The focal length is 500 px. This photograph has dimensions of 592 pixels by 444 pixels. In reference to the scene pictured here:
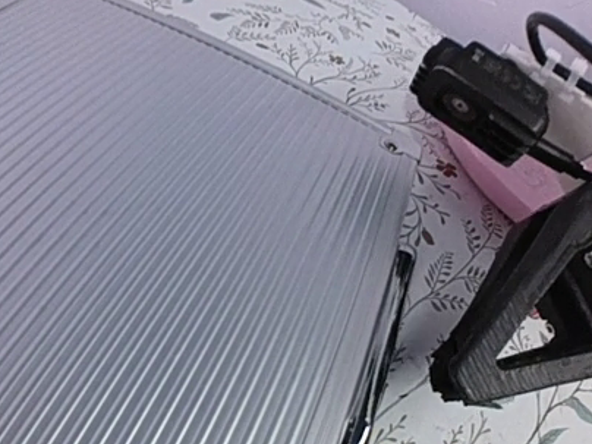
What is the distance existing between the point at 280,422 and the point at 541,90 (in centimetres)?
15.0

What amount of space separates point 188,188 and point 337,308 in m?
0.06

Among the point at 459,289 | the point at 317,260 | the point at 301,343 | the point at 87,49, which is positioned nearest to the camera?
the point at 301,343

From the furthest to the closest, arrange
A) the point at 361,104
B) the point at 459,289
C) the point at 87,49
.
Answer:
the point at 361,104 → the point at 459,289 → the point at 87,49

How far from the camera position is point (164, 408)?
0.11 m

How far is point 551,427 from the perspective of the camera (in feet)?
0.73

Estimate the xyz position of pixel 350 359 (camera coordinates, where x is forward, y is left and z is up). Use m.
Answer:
(0.133, -0.015, -0.038)

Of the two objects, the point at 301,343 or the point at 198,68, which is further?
the point at 198,68

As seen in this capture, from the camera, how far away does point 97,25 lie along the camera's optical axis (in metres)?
0.20

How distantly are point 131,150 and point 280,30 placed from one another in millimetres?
272

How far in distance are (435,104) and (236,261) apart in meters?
0.11

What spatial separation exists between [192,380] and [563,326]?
14.2cm

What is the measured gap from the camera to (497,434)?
0.21 metres

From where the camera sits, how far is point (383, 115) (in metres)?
0.35

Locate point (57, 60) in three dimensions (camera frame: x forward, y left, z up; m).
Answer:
(0.171, 0.091, 0.064)

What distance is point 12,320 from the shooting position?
4.12 inches

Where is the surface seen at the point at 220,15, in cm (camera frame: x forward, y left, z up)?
(37.4, 5.9, 16.6)

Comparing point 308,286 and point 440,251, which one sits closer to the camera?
point 308,286

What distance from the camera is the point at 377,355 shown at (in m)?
0.14

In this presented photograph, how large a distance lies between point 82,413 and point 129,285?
0.04 meters

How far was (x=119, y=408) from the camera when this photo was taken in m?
0.10

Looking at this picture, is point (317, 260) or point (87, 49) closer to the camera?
point (317, 260)

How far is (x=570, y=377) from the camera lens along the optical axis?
0.15 metres
